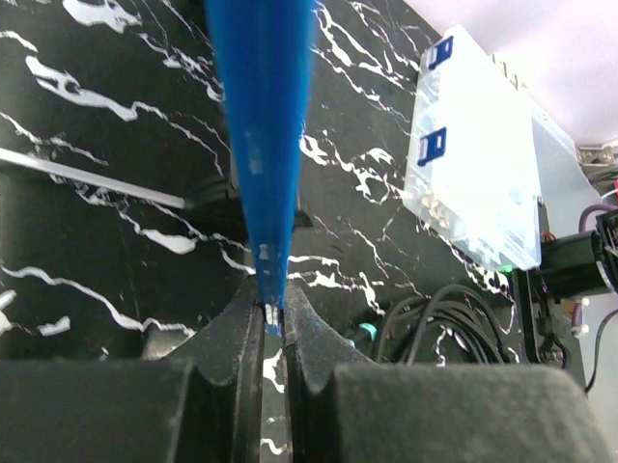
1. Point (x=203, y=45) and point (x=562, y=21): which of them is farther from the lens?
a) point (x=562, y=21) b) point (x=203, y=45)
a
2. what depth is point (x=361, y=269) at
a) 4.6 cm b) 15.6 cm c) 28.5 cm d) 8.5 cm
c
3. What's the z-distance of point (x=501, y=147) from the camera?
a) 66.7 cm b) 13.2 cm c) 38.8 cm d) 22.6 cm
c
